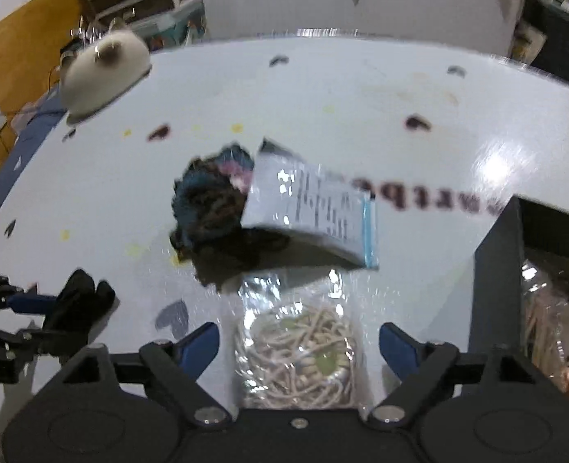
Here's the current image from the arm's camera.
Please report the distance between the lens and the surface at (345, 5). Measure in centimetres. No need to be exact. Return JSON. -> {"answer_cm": 82}
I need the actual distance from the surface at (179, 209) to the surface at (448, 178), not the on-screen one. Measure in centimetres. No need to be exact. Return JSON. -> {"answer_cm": 22}
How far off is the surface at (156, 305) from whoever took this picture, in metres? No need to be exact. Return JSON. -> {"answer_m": 0.21}
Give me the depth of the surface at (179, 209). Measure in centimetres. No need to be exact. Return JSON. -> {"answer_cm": 21}
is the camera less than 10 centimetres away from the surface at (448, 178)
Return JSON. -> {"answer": false}
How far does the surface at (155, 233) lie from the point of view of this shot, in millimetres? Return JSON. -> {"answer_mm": 249}
